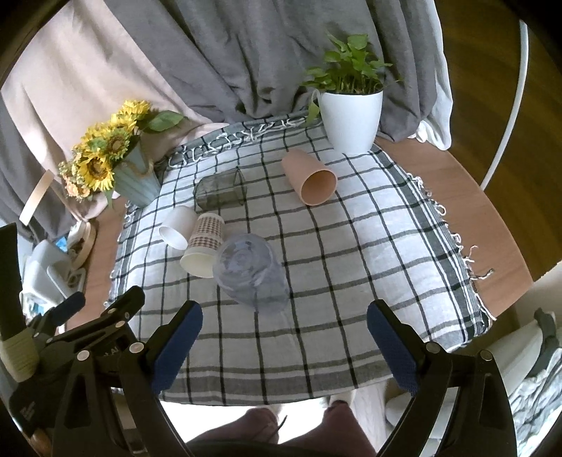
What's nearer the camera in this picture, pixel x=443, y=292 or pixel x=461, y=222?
pixel x=443, y=292
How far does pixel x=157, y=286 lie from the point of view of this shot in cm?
roughly 36.2 centimeters
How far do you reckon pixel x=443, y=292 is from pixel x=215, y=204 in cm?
roughly 44.5 centimeters
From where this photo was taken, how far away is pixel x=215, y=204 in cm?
roughly 42.3 centimeters
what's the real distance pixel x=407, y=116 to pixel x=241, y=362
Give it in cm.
roughly 60.5 centimeters
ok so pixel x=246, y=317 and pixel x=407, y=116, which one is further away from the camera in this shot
pixel x=407, y=116
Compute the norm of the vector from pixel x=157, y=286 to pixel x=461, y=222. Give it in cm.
roughly 60.2 centimeters
